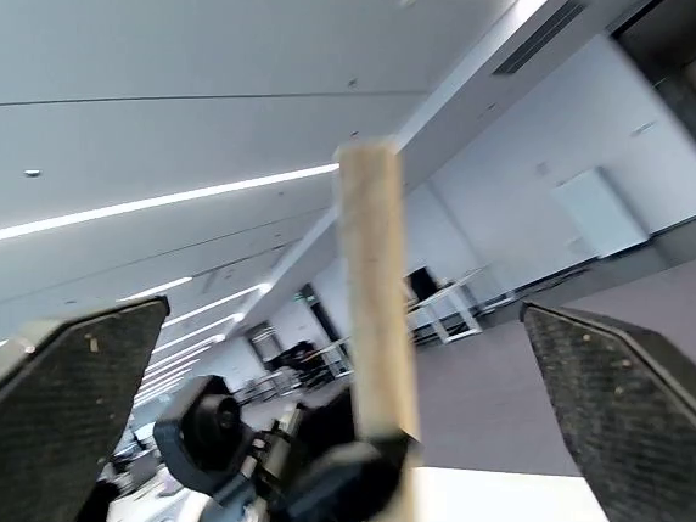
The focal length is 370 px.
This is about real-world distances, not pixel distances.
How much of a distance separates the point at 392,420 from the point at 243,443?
105 mm

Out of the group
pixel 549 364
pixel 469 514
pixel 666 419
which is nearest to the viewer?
pixel 666 419

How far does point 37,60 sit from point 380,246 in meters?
2.24

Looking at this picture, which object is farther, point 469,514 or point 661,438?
point 469,514

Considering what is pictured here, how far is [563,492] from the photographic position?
1.590 feet

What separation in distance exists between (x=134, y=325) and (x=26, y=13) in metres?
2.12

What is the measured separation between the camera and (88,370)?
0.07 metres

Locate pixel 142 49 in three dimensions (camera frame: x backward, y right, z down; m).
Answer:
(-1.867, -1.003, -1.034)

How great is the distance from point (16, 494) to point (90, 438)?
16 mm

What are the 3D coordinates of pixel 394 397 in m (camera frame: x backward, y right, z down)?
(-0.177, 0.023, 0.067)

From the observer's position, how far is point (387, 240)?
136 mm

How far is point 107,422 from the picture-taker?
0.234 ft

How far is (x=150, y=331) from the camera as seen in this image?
87 millimetres

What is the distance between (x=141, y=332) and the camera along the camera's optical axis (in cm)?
8.4

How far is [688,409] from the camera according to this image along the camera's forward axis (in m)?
0.05

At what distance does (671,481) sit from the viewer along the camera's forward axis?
51 mm

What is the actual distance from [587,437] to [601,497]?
0.034 feet

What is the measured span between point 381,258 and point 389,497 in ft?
0.41

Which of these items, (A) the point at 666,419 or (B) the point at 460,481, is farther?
(B) the point at 460,481

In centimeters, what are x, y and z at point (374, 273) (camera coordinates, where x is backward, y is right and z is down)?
(-13.0, 0.9, 0.4)

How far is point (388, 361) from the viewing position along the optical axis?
177mm

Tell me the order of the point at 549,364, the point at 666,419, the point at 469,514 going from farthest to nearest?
the point at 469,514
the point at 549,364
the point at 666,419
